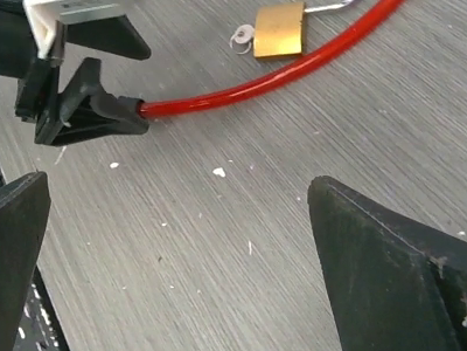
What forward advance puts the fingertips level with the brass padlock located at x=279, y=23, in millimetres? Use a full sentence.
The brass padlock located at x=279, y=23 lies ahead of the gripper tips, along the gripper axis, by 220 millimetres.
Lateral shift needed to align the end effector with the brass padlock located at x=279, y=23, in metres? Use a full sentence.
To be in line with the brass padlock located at x=279, y=23, the fingertips should slide 0.079 metres to the right.
